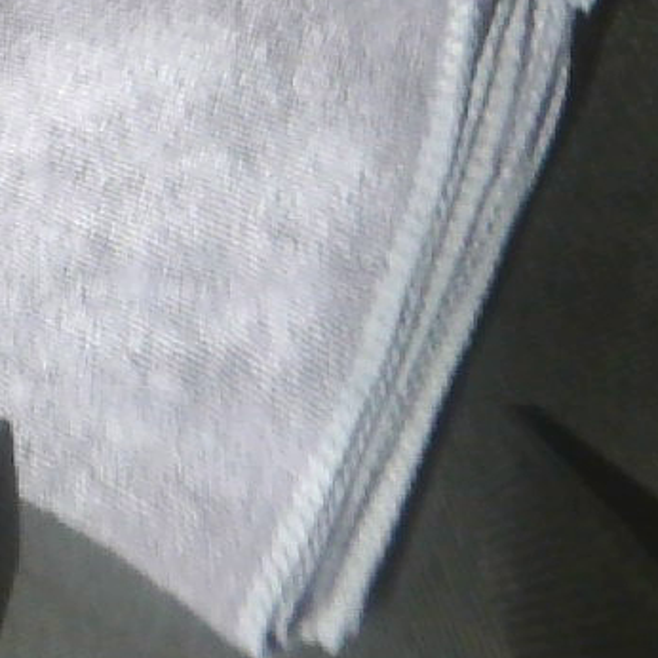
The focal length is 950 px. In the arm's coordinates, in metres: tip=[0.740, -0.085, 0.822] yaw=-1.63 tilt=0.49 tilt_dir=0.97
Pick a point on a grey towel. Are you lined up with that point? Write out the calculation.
Grey towel: at (175, 101)
Spot straight below the gripper: (367, 375)
Offset right in the picture: about -0.040 m
Offset up in the picture: about 0.050 m
Picture right, in the arm's axes = (cos(yaw), sin(yaw)) = (cos(-1.63), sin(-1.63)) = (-0.059, -0.998)
Picture up, in the arm's axes = (-sin(yaw), cos(yaw)) = (0.998, -0.059)
Move = offset right * picture right + offset up * picture up = -0.040 * (-0.059, -0.998) + 0.050 * (0.998, -0.059) = (0.052, 0.037) m
Goal = tip + move = (0.740, -0.085) + (0.052, 0.037) = (0.792, -0.048) m
Length of the move = sqrt(0.052^2 + 0.037^2) = 0.064 m
Lined up (within 0.02 m)? 0.064 >= 0.02, so no
